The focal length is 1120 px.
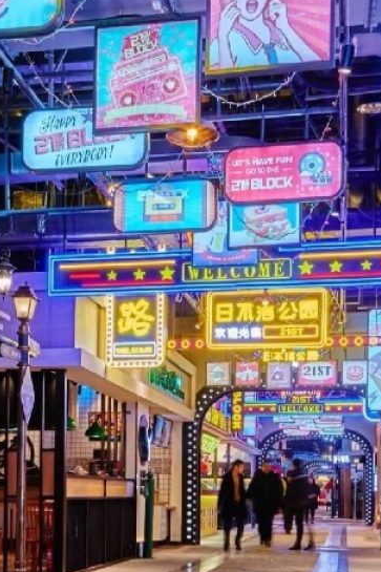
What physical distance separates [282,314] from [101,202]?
4.04 meters

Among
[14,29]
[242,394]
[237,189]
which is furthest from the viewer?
[242,394]

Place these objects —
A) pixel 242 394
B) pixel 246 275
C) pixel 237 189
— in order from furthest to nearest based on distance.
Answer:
pixel 242 394, pixel 246 275, pixel 237 189

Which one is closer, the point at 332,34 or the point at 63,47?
the point at 332,34

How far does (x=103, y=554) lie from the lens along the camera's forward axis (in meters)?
17.6

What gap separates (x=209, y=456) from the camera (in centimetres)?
3182

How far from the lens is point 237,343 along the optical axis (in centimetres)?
1772

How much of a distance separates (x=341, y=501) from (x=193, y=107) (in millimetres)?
49351

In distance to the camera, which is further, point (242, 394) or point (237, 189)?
point (242, 394)

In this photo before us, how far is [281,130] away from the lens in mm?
17042

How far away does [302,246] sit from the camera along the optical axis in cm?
1342

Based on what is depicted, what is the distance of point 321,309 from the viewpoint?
17704 mm

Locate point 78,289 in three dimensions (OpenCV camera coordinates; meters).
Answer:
(-1.47, 0.04, 14.73)

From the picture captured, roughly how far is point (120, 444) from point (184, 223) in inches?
338

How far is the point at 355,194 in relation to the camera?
67.9 ft

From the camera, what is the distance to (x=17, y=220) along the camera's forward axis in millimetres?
18640

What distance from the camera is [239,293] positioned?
60.0 ft

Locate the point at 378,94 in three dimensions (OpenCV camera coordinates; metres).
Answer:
(2.44, -2.48, 14.49)

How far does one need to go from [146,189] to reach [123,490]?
8113mm

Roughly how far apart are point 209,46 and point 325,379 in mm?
19061

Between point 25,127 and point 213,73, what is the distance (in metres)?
3.76

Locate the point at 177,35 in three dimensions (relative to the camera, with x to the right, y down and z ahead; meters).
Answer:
(-0.09, -1.88, 8.37)

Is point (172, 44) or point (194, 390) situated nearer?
point (172, 44)
